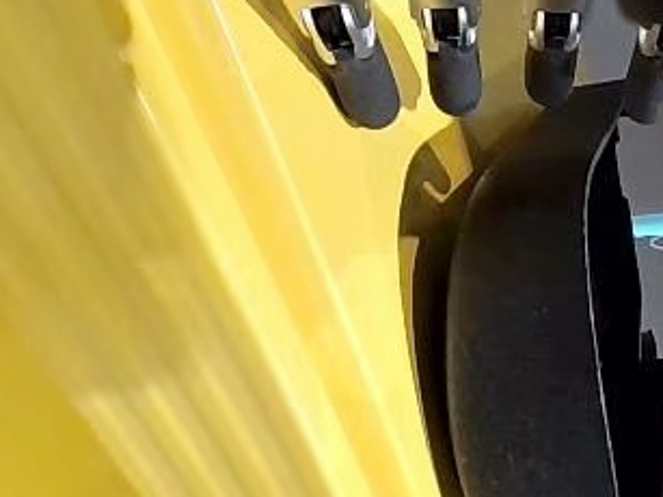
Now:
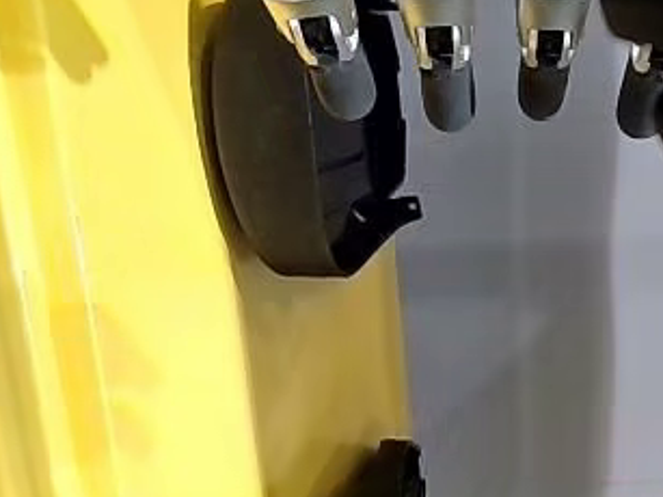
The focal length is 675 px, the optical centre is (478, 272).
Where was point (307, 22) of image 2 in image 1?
on the gripper
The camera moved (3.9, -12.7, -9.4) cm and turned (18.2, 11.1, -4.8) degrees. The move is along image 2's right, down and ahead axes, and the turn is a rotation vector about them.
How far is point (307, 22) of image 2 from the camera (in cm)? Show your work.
Same point in image 1: it moves with the camera, so can't triangulate
Estimated depth ≈ 14.9 cm
